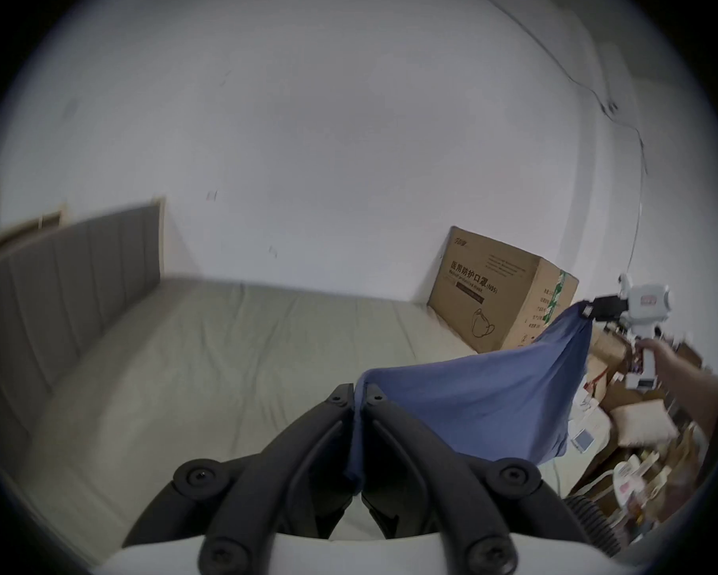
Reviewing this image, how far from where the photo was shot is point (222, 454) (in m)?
0.289

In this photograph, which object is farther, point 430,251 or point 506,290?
point 430,251

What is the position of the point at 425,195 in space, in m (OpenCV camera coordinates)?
(0.350, -0.483, 1.095)

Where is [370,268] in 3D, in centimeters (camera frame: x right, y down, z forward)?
(5.9, -9.7, 117.0)

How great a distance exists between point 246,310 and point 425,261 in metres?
0.959

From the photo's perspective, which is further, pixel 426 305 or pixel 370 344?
pixel 426 305

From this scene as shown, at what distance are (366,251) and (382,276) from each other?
174 millimetres

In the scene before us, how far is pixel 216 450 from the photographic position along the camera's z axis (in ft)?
0.954

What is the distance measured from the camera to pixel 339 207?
1010 millimetres

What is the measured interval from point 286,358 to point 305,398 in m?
0.153

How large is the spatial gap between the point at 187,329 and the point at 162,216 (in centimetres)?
63.3

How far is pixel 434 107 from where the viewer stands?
2.960 ft

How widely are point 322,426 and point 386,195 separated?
110.4 cm

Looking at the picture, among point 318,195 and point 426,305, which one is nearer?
point 318,195

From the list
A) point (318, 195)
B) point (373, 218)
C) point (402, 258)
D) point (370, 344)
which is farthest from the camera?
point (402, 258)

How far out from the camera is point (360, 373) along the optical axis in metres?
0.622

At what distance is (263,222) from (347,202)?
398 millimetres

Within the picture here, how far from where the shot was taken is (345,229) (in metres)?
1.058

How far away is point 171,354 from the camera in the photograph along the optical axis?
0.459 m

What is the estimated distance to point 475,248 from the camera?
1026mm

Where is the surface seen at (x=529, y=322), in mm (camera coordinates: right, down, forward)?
(734, 147, 785)

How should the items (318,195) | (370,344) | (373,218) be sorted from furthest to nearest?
(373,218), (318,195), (370,344)

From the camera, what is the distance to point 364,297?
1199mm
